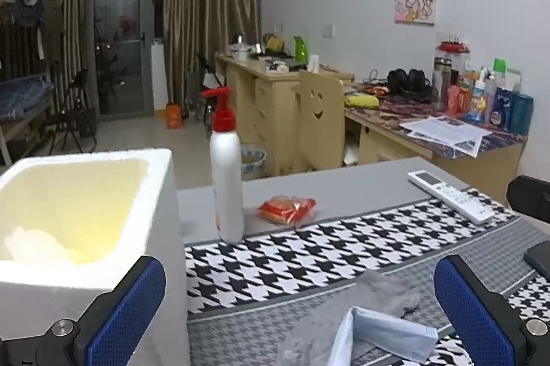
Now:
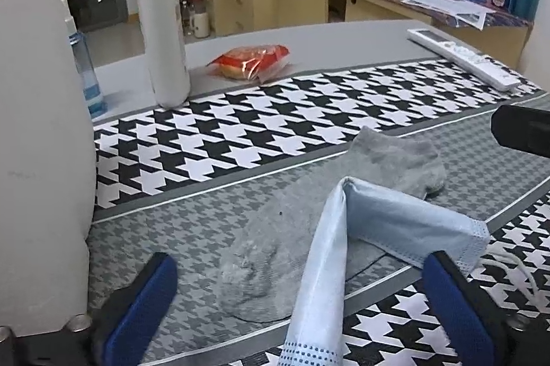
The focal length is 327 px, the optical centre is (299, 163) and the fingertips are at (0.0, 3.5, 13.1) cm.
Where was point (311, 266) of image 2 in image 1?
[334, 349]
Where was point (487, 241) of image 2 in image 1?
[440, 340]
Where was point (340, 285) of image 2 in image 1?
[349, 362]
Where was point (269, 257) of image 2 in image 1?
[309, 347]
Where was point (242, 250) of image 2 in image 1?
[293, 343]
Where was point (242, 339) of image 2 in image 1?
out of view
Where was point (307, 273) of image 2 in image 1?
[332, 353]
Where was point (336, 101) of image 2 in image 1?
[350, 245]
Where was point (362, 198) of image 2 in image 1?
[362, 317]
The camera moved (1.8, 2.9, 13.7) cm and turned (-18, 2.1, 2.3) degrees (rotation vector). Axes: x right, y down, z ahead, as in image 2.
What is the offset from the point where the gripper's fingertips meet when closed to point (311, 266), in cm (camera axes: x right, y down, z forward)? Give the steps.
Same point in image 1: (334, 349)
Lens distortion: too large to triangulate
Estimated depth ≈ 12.4 cm
Right of the camera ≈ 0.5 cm
Down from the camera ≈ 4.1 cm
Offset = (right, down, depth) - fingertips = (0.5, 4.1, 12.4) - (0.0, 3.5, 13.1) = (0.5, 0.6, -0.7) cm
Between the fingers? yes
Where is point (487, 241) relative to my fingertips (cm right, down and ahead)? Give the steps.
Same point in image 1: (440, 340)
Lens distortion: too large to triangulate
Estimated depth ≈ 15.0 cm
Right of the camera ≈ 10.0 cm
Down from the camera ≈ 4.2 cm
Offset = (right, down, depth) - fingertips = (10.0, 4.2, 15.0) - (0.0, 3.5, 13.1) = (10.0, 0.7, 1.9) cm
Between the fingers? no
